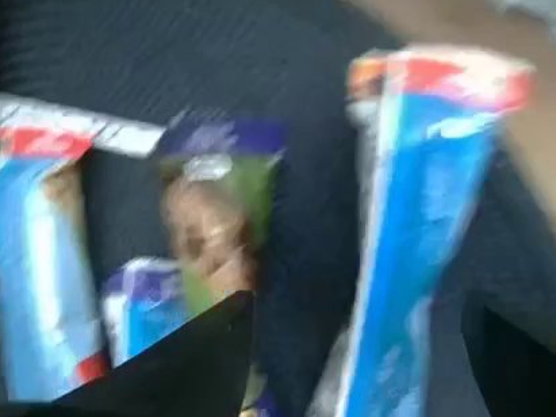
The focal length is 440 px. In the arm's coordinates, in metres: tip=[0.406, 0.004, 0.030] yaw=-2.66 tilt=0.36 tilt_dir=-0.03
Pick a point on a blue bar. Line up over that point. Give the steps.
Blue bar: at (413, 244)
Going straight down, the gripper lands at: (364, 298)
Offset right in the image ≈ 0.011 m
Offset up in the image ≈ 0.015 m
Image right, in the arm's axes = (cos(yaw), sin(yaw)) = (cos(-2.66), sin(-2.66)) = (-0.886, -0.463)
Image up, in the arm's axes = (-sin(yaw), cos(yaw)) = (0.463, -0.886)
Move = offset right * image right + offset up * image up = 0.011 * (-0.886, -0.463) + 0.015 * (0.463, -0.886) = (-0.003, -0.018) m
New position = tip + move = (0.406, 0.004) + (-0.003, -0.018) = (0.403, -0.014) m
Length of the move = sqrt((-0.003)^2 + (-0.018)^2) = 0.018 m
Lined up to begin with (within 0.02 m)? 0.018 < 0.02, so yes
